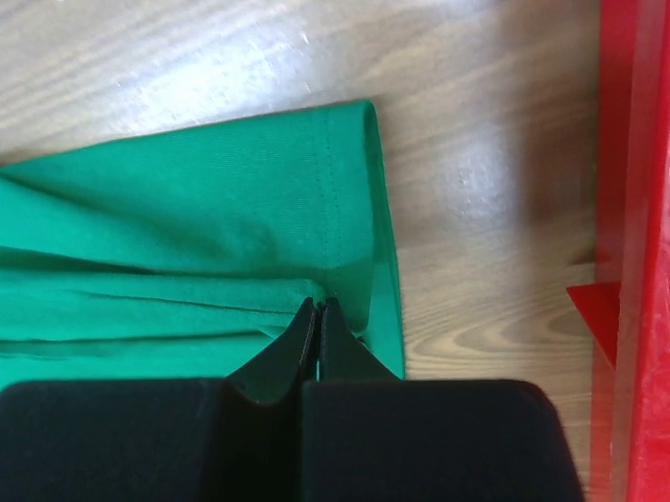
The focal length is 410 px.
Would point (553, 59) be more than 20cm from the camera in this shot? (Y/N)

N

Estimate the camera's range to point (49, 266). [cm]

21.0cm

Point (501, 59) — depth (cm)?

13.9cm

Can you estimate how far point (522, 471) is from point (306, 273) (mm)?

160mm

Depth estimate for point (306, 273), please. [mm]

187mm

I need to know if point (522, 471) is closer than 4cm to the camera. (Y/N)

Y

